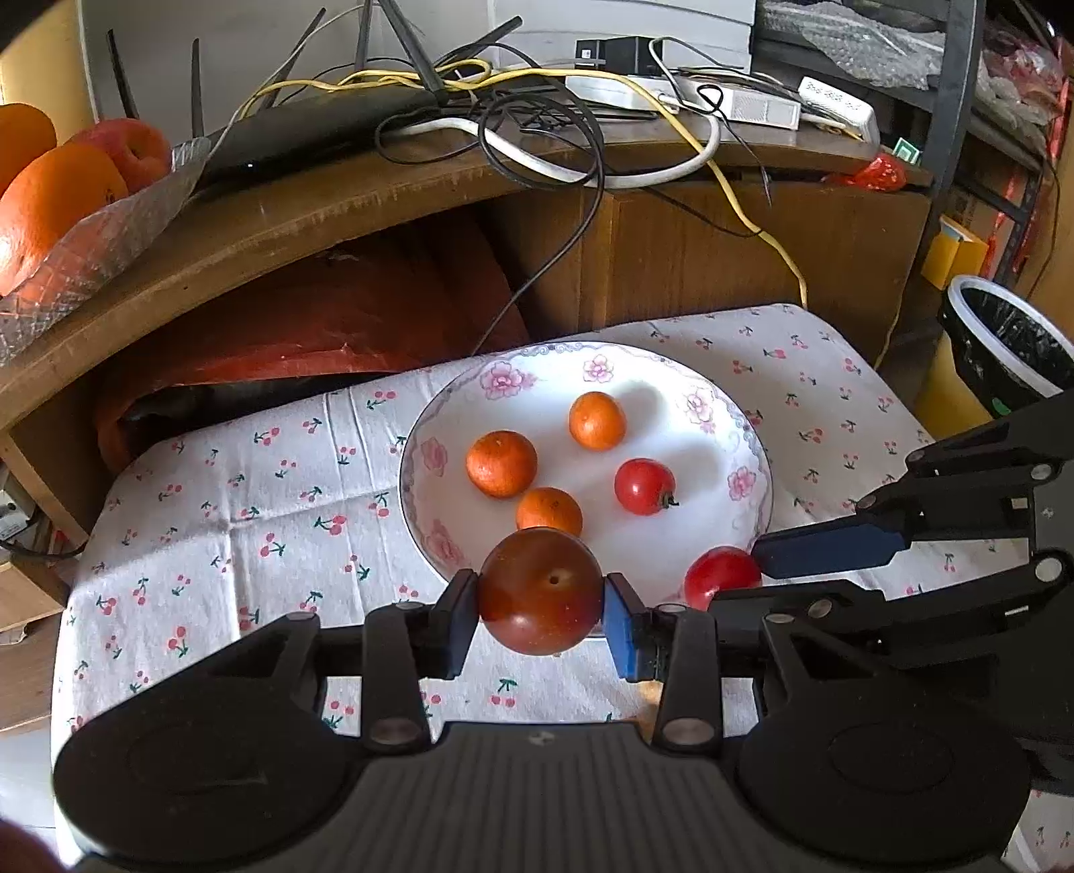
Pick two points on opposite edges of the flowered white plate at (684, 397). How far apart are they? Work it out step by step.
Physical size: about 18.5 cm
Edge pixels: (404, 441), (772, 493)
Size in pixels = sqrt((772 - 404)^2 + (493 - 441)^2) = 372 px
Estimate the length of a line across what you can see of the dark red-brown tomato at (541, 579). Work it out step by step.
Physical size: about 4.1 cm
Edge pixels: (541, 528), (541, 655)
Size in pixels = 655 - 528 = 127 px
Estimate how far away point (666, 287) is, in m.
0.342
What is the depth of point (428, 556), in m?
0.205
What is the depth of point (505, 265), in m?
0.463
